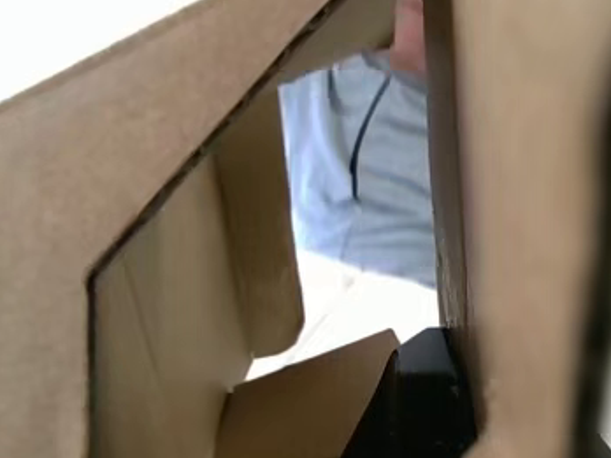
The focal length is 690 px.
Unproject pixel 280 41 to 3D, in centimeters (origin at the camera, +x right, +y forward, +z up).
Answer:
(-0.2, 6.0, 1.6)

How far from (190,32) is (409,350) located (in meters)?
0.047

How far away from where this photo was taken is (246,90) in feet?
0.195

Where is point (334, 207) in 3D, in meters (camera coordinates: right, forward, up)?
(0.039, 0.901, 0.026)

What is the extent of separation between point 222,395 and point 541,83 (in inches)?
4.82

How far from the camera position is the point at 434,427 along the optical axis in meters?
0.070

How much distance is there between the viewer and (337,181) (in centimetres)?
89.0

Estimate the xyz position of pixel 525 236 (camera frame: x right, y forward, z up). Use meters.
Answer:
(0.019, 0.060, -0.001)

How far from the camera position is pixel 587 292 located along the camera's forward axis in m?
0.051

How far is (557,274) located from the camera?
54 millimetres

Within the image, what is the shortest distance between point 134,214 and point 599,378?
1.52 inches

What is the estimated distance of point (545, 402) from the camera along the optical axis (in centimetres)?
5.5

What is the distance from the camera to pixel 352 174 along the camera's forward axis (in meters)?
0.879

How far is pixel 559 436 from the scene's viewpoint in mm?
52

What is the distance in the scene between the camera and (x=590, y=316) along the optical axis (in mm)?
51
